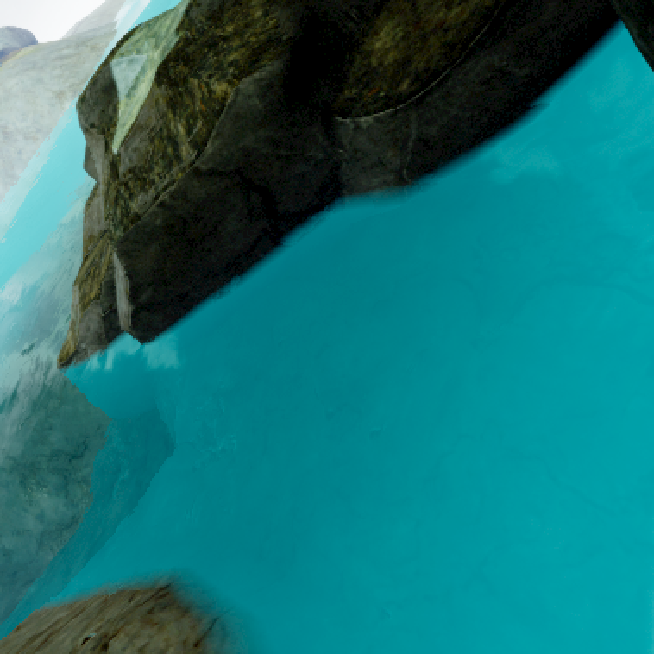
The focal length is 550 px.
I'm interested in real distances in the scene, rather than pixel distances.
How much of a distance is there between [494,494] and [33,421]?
26.3m

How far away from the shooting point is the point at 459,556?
3.23 m

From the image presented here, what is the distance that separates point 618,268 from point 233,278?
3.36m

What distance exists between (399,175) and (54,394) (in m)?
25.7

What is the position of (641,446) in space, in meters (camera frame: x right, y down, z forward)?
(1.48, 0.56, 3.00)

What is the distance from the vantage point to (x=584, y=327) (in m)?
3.43

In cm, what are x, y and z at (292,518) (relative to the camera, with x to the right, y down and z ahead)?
(-28, 138, 412)

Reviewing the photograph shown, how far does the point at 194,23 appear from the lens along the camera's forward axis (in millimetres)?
5107

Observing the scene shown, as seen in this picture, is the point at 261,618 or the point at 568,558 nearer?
the point at 568,558

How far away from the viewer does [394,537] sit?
11.6 ft

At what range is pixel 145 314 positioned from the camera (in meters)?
5.81

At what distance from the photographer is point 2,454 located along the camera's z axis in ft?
78.5

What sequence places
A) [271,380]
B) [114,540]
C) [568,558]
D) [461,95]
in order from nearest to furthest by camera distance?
[568,558] < [461,95] < [271,380] < [114,540]

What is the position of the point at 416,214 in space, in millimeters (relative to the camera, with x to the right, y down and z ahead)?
(750, -987, 4926)

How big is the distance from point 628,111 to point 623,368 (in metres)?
1.89

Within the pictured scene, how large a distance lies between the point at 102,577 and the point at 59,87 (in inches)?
1846

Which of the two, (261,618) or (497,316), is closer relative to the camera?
(261,618)

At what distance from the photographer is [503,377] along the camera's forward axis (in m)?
3.61

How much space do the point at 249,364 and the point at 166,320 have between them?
1159mm

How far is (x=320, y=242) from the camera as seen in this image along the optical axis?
5433mm

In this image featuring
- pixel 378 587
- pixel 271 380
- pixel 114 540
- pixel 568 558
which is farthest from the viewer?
pixel 114 540

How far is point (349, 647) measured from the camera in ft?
10.9

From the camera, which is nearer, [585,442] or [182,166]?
[585,442]
